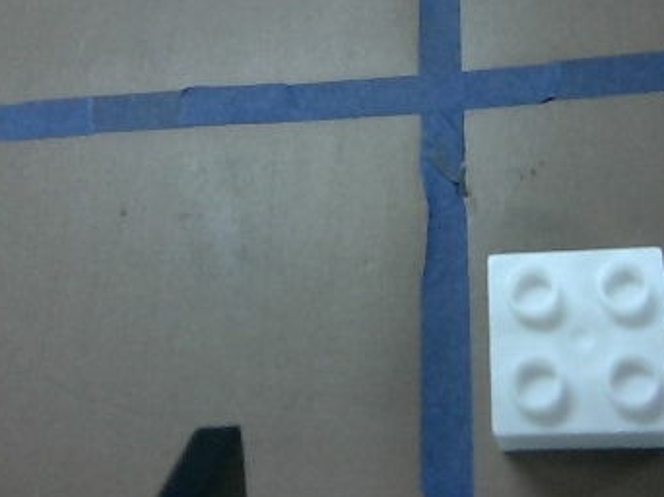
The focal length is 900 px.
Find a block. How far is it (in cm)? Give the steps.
Location: (583, 348)
Opposite edges: (581, 250), (588, 446)
Size in pixels = √((588 − 581)² + (446 − 250)²) = 196 px
True size ≈ 3.4 cm
Depth = focal length × true size / size in pixels = 900 × 3.4 / 196 = 15.6 cm
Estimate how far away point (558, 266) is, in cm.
16.3
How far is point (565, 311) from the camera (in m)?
0.160
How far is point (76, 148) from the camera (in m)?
0.214
